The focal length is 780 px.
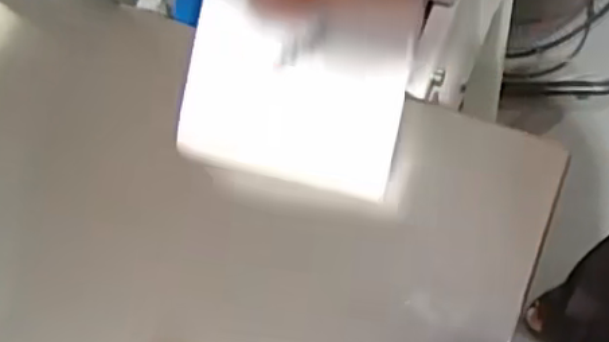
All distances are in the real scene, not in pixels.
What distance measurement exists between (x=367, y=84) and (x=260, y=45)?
6.2 cm

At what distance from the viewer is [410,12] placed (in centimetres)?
43.0

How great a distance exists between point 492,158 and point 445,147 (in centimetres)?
3.0

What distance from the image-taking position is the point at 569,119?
53.15 inches

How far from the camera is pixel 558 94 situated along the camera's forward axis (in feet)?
4.41

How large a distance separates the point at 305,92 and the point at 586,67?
1001 mm

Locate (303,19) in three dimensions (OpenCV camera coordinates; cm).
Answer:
(0.1, -8.2, 43.5)

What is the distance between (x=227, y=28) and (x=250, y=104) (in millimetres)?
42

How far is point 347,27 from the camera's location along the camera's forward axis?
1.425 feet

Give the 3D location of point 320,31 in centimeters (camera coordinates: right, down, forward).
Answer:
(1.0, -7.6, 43.6)

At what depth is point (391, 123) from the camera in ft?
1.48

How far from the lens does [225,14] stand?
445 mm

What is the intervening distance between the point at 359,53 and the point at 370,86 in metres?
0.02

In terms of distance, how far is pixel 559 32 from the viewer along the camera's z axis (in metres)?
1.25

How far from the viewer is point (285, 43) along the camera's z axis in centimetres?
44.0

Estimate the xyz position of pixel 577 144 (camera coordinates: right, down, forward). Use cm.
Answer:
(49.4, -5.0, 135.9)

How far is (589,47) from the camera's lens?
1271 millimetres

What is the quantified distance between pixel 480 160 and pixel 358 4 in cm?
12.2
